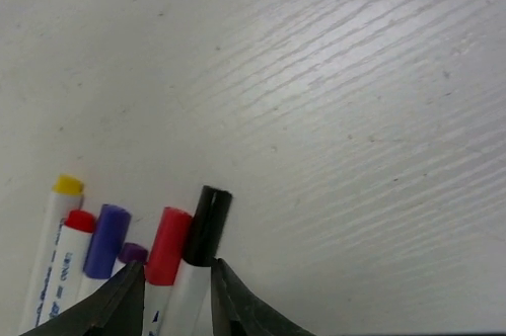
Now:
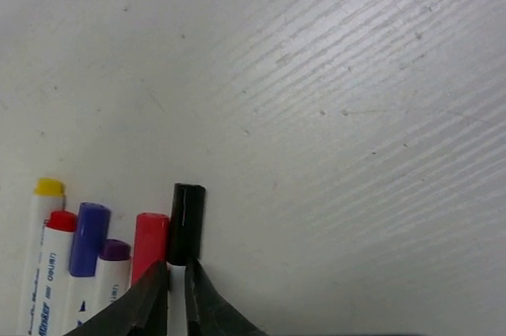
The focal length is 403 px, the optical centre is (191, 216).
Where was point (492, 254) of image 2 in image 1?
[496, 281]
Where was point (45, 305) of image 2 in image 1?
[54, 304]
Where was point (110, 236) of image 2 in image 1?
[128, 239]
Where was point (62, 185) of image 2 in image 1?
[81, 184]
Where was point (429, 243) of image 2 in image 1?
[440, 267]
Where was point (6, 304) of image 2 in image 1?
[8, 299]
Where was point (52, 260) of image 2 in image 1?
[67, 260]
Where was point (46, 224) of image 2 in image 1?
[63, 223]
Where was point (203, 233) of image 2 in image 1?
[223, 242]
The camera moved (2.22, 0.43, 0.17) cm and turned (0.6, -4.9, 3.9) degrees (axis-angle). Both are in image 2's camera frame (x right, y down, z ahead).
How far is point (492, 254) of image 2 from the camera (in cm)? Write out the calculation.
Same point in image 1: (496, 281)
Lens distortion: small
Corrected for the turn = (496, 281) rotated by (-0.6, 4.9, -3.9) degrees = (559, 267)
Disparity in x = 559 − 492 = 67 px
Pixels from centre = 559 − 191 = 368 px
Depth = (focal length × move right − pixels from centre × move ahead) / disparity = (403 × 2.22 − 368 × 0.17) / 67 = (894.66 − 62.56) / 67 = 832.1 / 67 = 12.4 cm
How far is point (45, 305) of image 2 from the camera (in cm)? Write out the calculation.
Same point in image 1: (54, 304)
Lens distortion: small
Corrected for the turn = (54, 304) rotated by (-0.6, 4.9, -3.9) degrees = (97, 314)
Disparity in x = 97 − 45 = 52 px
Pixels from centre = 97 − 191 = -94 px
Depth = (focal length × move right − pixels from centre × move ahead) / disparity = (403 × 2.22 − (-94) × 0.17) / 52 = (894.66 − (-15.98)) / 52 = 910.64 / 52 = 17.5 cm
